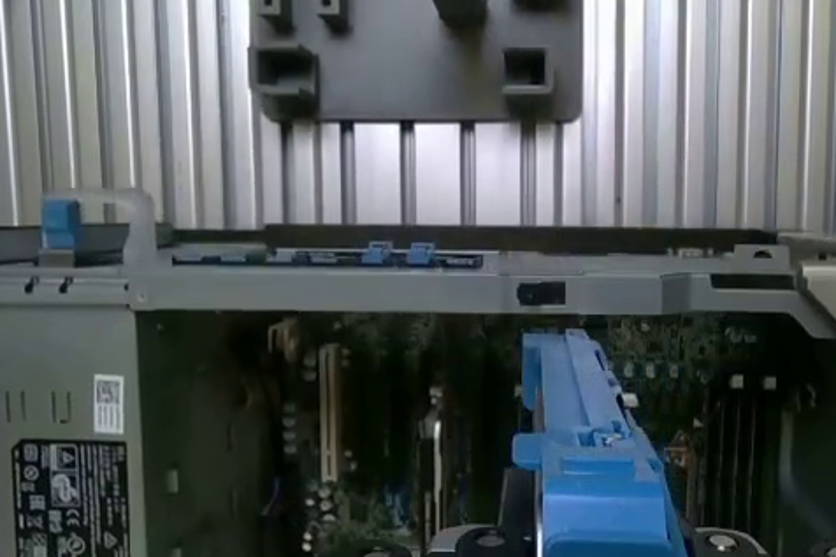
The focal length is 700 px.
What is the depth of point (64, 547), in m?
0.30
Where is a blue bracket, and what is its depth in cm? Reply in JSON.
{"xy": [606, 522], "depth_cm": 10.6}
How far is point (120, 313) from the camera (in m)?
0.29
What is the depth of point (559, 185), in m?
0.45
